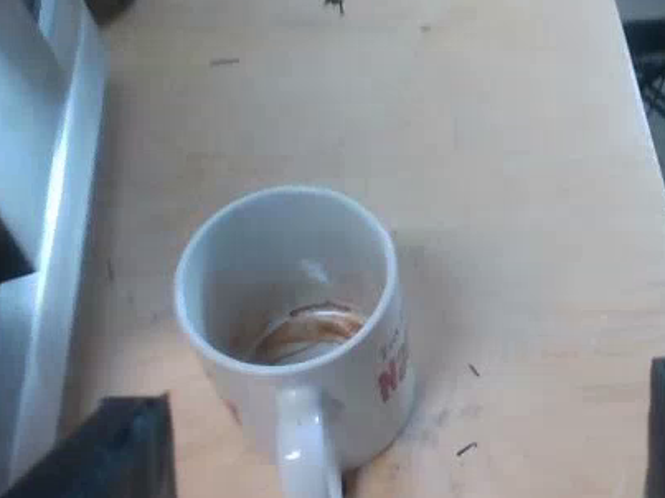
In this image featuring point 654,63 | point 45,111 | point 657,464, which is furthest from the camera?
point 654,63

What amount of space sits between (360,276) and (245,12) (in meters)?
0.241

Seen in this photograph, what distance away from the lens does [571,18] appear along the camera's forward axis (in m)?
0.551

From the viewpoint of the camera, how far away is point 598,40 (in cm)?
53.9

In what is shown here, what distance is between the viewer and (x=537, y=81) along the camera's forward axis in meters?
0.529

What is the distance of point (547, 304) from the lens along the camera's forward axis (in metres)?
0.451

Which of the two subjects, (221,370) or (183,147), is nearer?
(221,370)

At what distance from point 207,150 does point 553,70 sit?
18.9cm

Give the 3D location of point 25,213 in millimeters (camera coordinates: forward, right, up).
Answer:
(432, -128, 15)

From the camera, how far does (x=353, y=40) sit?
56.5 cm

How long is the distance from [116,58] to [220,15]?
0.065 metres

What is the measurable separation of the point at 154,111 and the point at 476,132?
17.6 centimetres

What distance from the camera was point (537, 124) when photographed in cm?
51.2

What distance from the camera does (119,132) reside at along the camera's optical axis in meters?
0.548

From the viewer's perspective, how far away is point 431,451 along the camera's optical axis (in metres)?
0.420

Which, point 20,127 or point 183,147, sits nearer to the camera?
point 20,127

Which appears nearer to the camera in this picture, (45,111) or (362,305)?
(362,305)

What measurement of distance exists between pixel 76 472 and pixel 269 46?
0.495 m

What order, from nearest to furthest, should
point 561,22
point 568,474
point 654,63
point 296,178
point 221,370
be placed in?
point 221,370 < point 568,474 < point 296,178 < point 561,22 < point 654,63

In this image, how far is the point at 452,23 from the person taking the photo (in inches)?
22.13

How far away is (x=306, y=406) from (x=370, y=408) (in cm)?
4.5

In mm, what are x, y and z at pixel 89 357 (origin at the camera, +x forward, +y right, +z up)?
(469, -110, -49)

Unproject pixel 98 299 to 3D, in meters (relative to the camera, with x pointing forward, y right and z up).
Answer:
(0.487, -0.111, -0.024)
